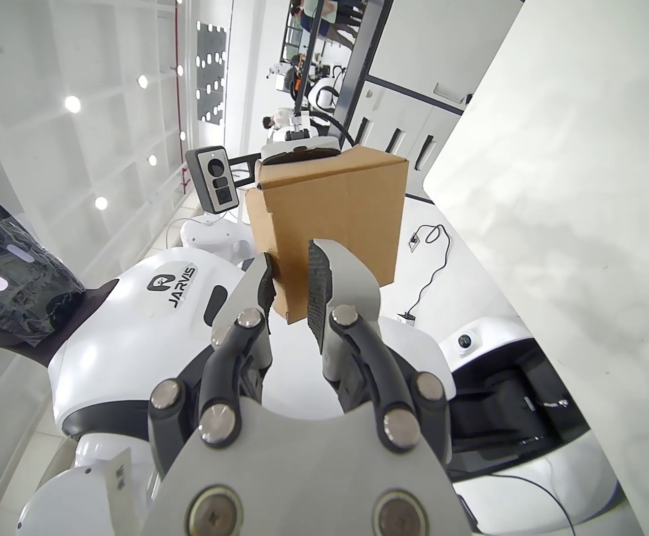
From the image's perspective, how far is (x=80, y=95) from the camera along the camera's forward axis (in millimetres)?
3371

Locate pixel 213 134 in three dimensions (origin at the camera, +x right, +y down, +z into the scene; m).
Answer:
(-2.685, -3.242, 6.382)

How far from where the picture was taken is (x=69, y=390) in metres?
0.263

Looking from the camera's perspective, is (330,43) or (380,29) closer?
(380,29)

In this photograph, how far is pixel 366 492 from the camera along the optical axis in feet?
0.155

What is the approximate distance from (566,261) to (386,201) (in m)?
0.372

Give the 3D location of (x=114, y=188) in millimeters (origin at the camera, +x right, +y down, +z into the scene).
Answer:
(-3659, -1248, 4336)

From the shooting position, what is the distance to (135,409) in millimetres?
254

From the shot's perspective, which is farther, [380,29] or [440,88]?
[440,88]

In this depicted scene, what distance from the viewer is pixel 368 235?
14.7 cm

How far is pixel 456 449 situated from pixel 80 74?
18.710 ft

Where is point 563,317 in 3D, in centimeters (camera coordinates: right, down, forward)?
(34.8, 8.5, 31.5)

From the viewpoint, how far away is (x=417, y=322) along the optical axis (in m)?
1.766

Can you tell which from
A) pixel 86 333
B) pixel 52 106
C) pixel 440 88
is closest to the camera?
pixel 86 333

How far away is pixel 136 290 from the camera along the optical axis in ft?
1.058

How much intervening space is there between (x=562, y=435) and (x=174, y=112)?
25.241 ft

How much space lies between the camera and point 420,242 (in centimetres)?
193.7

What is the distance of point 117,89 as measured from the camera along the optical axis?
13.088ft

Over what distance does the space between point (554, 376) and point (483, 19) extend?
3.673ft

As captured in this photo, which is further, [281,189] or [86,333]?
[86,333]

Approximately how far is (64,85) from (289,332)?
198.79 inches

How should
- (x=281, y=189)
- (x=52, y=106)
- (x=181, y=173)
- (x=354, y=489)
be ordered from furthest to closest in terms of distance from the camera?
(x=181, y=173), (x=52, y=106), (x=281, y=189), (x=354, y=489)

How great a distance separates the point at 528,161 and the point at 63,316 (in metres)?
0.794
